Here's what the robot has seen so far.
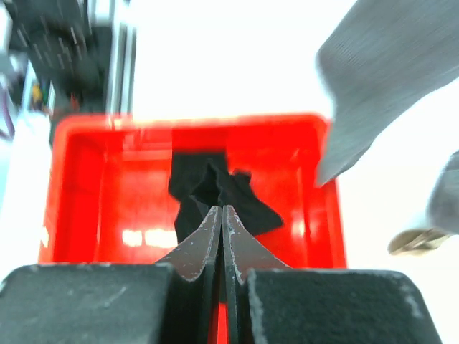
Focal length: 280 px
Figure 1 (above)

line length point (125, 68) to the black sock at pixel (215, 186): 23.7 cm.
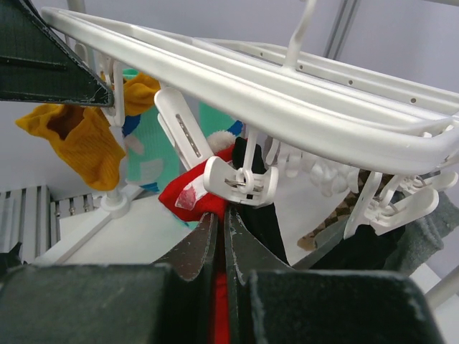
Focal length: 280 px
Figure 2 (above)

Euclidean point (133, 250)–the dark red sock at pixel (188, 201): 47.8 cm.
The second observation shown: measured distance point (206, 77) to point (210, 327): 9.6 cm.
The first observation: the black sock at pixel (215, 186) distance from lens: 32.6 cm.
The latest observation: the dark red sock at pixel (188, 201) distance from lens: 13.4 cm.
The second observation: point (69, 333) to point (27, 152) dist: 68.6 cm.
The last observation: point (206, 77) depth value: 12.2 cm.
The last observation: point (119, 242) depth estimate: 56.8 cm.
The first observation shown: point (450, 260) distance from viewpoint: 33.7 cm.
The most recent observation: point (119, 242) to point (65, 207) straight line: 17.2 cm.
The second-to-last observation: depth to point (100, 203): 35.5 cm.
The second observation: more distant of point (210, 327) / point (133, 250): Point (133, 250).
